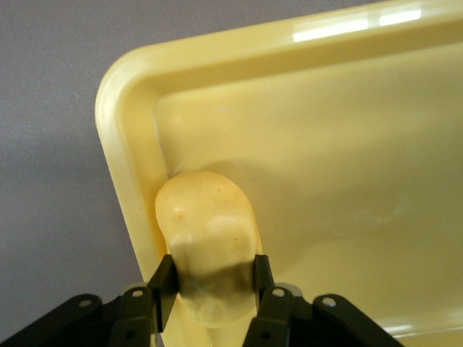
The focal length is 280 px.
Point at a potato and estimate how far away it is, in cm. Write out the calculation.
Position in the image: (205, 215)
Endpoints: (191, 171), (236, 318)
Span in pixels = sqrt((236 - 191)**2 + (318 - 171)**2) = 154 px
Actual span ~ 8.8 cm
Depth = focal length * actual span / span in pixels = 280 * 8.8 / 154 = 16.0 cm
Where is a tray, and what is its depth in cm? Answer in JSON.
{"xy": [328, 113], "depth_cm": 18.2}
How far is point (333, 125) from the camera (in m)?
0.184
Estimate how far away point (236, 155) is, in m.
0.191
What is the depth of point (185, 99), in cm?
18.0
